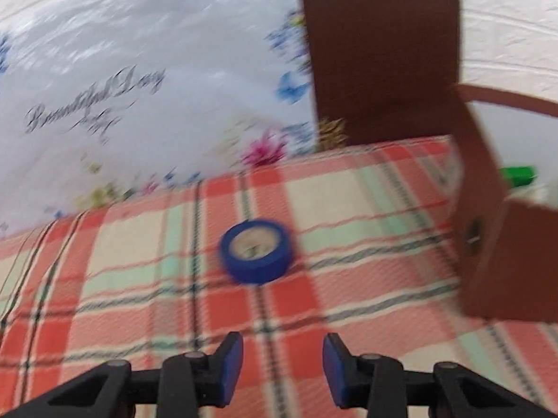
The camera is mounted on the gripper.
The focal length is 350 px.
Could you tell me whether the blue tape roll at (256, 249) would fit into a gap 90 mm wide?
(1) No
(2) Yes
(2) Yes
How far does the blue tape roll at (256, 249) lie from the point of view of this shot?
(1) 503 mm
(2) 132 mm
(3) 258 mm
(3) 258 mm
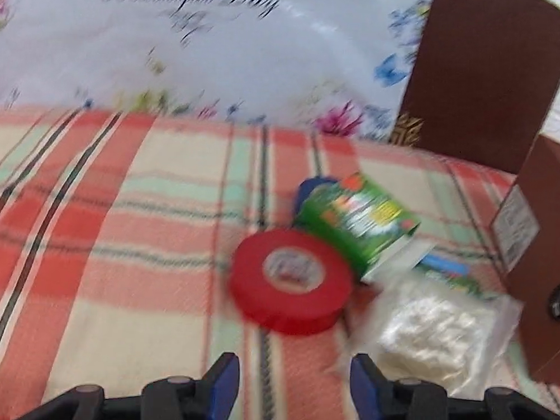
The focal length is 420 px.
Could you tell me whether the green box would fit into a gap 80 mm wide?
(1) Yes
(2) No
(1) Yes
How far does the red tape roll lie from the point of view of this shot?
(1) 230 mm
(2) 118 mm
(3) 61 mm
(1) 230 mm
